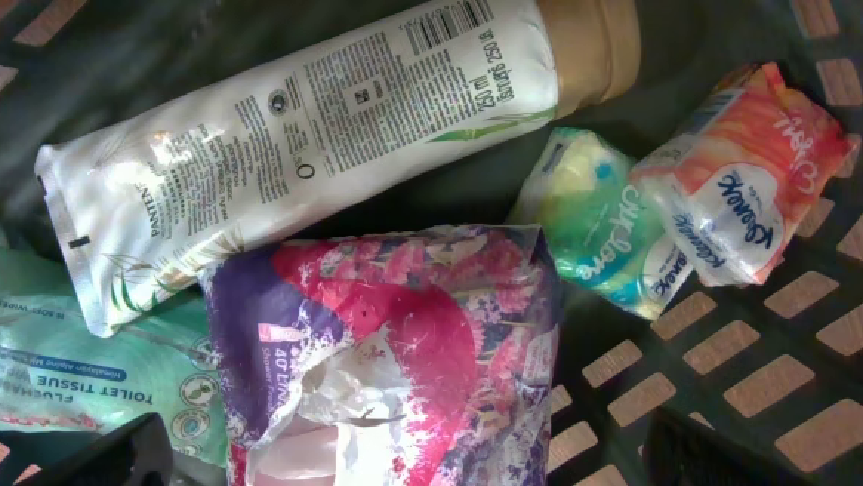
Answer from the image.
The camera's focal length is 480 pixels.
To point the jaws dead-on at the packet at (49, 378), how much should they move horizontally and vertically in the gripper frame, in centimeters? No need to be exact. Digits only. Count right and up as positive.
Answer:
[-13, -4]
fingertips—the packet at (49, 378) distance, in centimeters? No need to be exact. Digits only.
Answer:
16
